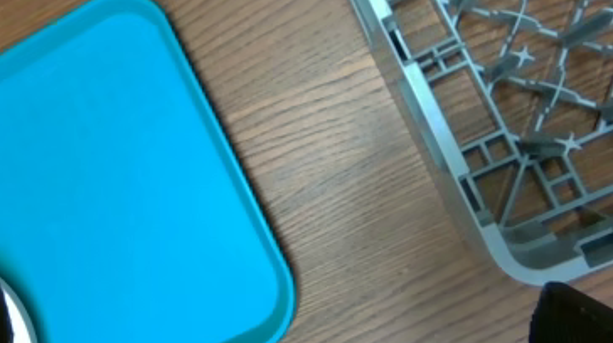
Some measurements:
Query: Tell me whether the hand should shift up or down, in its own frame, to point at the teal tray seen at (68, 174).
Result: down
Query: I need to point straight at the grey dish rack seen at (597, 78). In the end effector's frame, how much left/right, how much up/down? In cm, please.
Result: right: 22.0 centimetres, down: 6.1 centimetres
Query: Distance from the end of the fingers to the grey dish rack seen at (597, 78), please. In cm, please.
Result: 35.5 centimetres
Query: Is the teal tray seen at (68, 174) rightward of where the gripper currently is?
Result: no
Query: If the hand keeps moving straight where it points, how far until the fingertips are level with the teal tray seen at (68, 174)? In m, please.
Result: 0.316 metres
